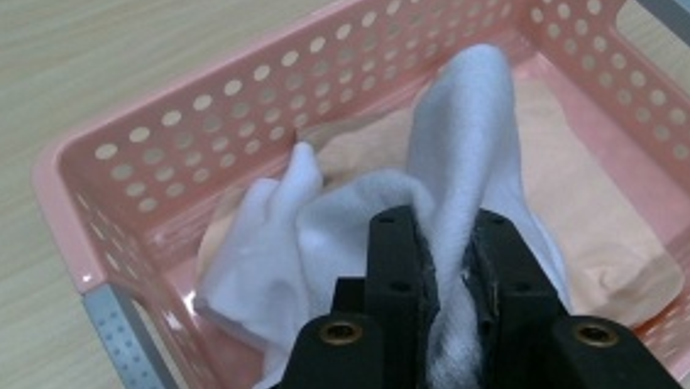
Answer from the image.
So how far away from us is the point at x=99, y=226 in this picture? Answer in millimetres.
about 225 millimetres

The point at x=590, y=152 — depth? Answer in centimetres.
about 30.7 centimetres

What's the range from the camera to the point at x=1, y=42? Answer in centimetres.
about 35.6 centimetres

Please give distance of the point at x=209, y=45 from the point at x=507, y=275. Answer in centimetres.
about 31.2 centimetres

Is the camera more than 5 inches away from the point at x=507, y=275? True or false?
false

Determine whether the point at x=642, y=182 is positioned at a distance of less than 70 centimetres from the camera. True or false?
true

